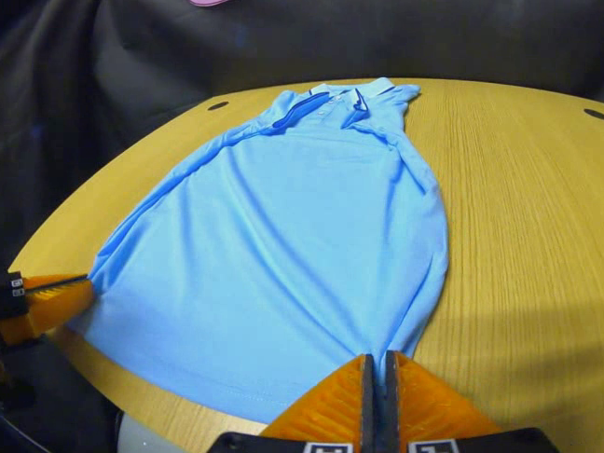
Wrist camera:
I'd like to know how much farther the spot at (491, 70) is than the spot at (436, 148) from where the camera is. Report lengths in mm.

179

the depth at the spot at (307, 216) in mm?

258

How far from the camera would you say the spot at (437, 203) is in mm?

222

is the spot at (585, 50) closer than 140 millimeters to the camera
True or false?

false

